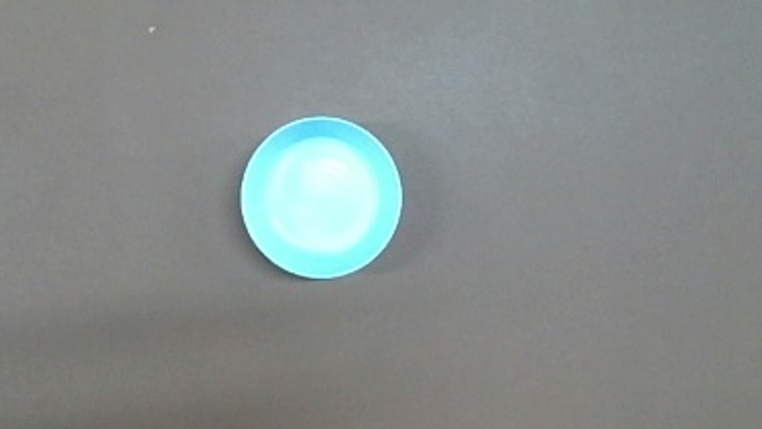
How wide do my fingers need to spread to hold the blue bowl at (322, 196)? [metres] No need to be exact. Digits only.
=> 0.12
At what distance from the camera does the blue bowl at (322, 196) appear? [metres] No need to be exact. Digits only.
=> 0.62
